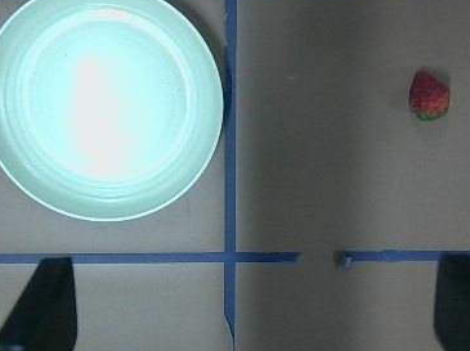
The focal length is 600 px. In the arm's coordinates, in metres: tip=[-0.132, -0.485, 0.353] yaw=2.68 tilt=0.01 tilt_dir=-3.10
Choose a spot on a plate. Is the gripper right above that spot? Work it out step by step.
Plate: at (102, 102)
Where the gripper would land: (231, 89)
Offset right in the image ≈ -0.107 m
Offset up in the image ≈ -0.010 m
Image right, in the arm's axes = (cos(yaw), sin(yaw)) = (cos(2.68), sin(2.68)) = (-0.895, 0.445)
Image up, in the arm's axes = (-sin(yaw), cos(yaw)) = (-0.445, -0.895)
Move = offset right * image right + offset up * image up = -0.107 * (-0.895, 0.445) + (-0.010) * (-0.445, -0.895) = (0.100, -0.039) m
New position = tip + move = (-0.132, -0.485) + (0.100, -0.039) = (-0.032, -0.524) m
Length of the move = sqrt(0.100^2 + (-0.039)^2) = 0.107 m
Lined up (within 0.02 m)? 0.107 >= 0.02, so no
